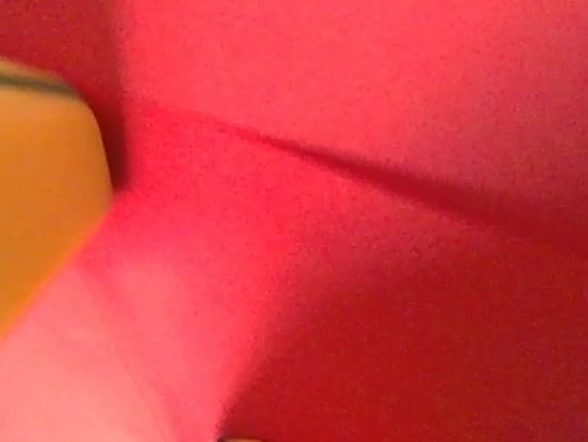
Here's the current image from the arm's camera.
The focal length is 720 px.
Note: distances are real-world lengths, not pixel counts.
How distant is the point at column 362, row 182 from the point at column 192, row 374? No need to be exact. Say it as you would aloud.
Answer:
Thirty-six millimetres
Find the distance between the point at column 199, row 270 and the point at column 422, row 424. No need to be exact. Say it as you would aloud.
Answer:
Thirty-two millimetres
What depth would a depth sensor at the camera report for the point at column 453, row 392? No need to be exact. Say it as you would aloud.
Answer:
Seventy-eight millimetres
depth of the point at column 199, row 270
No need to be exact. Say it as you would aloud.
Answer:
Ninety millimetres
